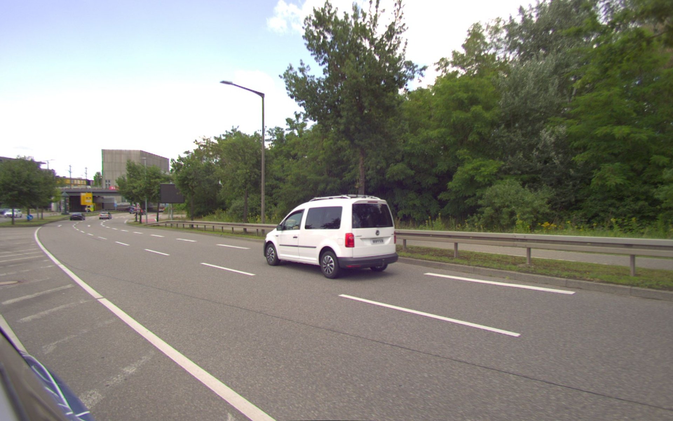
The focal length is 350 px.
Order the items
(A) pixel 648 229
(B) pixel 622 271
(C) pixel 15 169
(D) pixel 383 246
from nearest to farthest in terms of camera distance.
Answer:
(D) pixel 383 246 → (B) pixel 622 271 → (A) pixel 648 229 → (C) pixel 15 169

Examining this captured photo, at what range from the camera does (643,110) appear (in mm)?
14874

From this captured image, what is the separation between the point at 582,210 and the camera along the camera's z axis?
1698cm

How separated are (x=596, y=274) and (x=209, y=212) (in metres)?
58.6

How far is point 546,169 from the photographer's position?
1723 cm

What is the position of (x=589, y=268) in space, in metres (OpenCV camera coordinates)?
(5.85, 1.31, 7.94)

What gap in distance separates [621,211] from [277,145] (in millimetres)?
31472

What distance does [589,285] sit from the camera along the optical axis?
6570mm

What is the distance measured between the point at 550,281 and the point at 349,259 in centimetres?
407

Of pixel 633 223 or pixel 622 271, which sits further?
pixel 633 223

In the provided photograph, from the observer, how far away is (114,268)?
1032 centimetres

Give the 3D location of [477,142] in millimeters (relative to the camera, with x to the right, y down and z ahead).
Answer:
(8454, -3757, 20220)

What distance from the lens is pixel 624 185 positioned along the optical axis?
14822 mm

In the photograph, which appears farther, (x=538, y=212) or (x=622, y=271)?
(x=538, y=212)

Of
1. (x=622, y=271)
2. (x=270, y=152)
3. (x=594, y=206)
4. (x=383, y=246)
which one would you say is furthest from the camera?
(x=270, y=152)

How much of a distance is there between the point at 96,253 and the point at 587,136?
21867mm

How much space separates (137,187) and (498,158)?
38404 millimetres

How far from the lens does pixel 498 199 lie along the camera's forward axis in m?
16.3

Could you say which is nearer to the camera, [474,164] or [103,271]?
[103,271]

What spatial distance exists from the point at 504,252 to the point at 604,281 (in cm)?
482

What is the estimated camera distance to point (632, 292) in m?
6.02

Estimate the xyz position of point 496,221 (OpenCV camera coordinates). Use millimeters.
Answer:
(7837, 542, 16595)

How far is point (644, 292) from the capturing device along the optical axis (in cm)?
591
